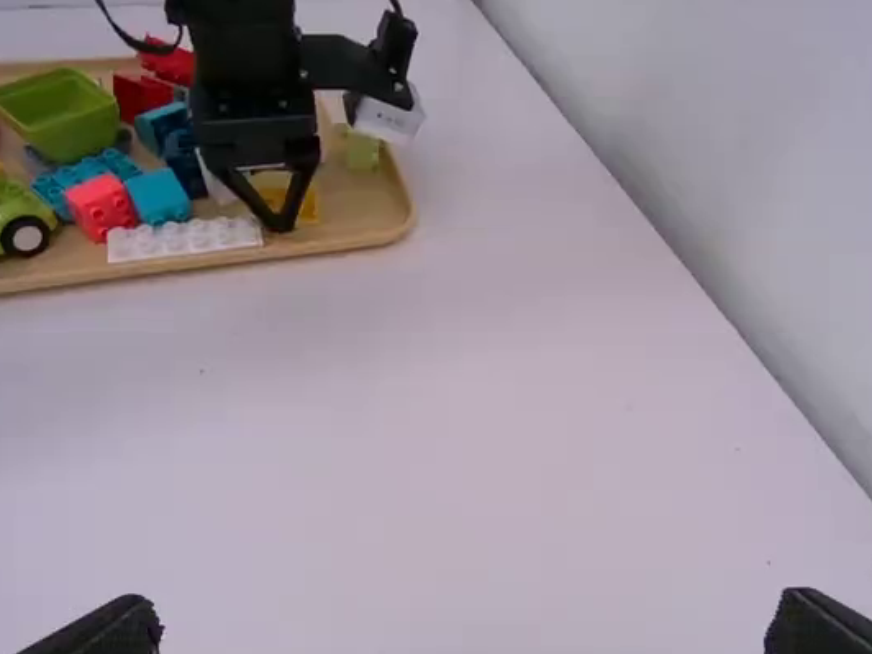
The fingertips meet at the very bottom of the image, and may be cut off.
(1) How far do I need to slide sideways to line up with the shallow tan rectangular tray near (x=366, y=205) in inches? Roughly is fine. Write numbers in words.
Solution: Left three inches
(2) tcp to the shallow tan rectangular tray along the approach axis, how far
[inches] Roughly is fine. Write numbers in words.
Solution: Seventeen inches
